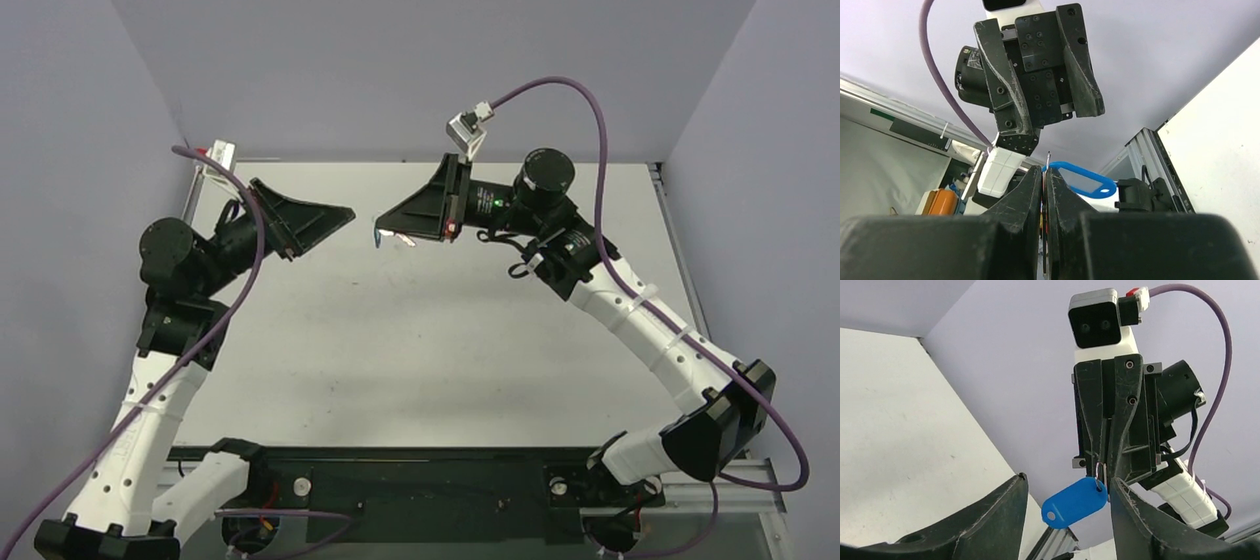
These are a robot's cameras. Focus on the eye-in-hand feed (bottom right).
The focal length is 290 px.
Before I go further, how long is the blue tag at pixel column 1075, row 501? Approx. 4.2 cm
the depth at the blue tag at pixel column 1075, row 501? Approx. 17.2 cm
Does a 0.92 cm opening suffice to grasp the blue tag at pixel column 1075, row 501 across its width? No
